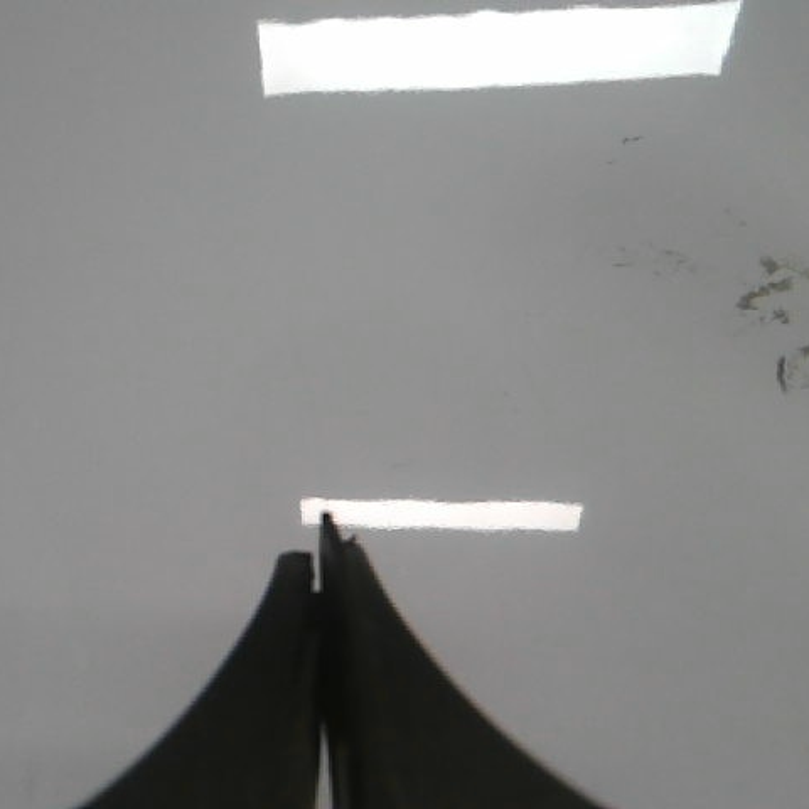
**Question:** Please estimate how far the board located at (31,304) lies ahead of the gripper tips along its pointing axis.
**Answer:** around 261 mm

**Question:** how far left-right is the board located at (31,304) relative to the hand
**Answer:** left: 129 mm

